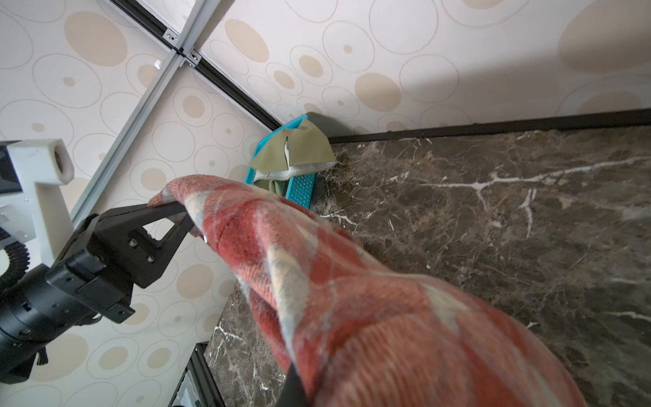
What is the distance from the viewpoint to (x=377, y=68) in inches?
17.57

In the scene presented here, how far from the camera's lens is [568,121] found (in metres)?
0.352

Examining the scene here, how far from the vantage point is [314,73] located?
531mm

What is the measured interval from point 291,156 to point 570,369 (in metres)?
0.546

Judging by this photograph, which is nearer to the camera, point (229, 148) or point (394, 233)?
point (394, 233)

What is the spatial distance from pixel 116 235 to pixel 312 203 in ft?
1.573

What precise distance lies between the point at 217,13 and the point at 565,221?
0.689 meters

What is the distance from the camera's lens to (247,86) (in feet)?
2.292

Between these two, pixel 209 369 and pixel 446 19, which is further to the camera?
pixel 209 369

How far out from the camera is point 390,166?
52.5 cm

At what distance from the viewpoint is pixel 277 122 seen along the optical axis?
82.5 cm

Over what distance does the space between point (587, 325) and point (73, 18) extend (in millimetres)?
1010

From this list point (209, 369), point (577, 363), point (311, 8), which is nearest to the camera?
point (577, 363)

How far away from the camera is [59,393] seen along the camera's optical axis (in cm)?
56.8

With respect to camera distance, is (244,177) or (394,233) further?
(244,177)

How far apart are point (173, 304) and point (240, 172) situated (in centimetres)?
42.9

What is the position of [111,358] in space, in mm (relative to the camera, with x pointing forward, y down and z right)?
(624, 387, -572)

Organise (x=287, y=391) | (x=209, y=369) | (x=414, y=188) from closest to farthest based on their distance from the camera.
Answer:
(x=287, y=391) < (x=414, y=188) < (x=209, y=369)

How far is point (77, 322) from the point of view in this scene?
0.213 meters

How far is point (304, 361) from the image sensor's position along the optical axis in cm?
7.1

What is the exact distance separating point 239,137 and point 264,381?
649 mm

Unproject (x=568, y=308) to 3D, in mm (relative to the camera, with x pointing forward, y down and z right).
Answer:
(272, 114, 281)

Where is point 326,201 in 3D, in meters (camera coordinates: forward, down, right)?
(0.623, -0.005, 0.002)
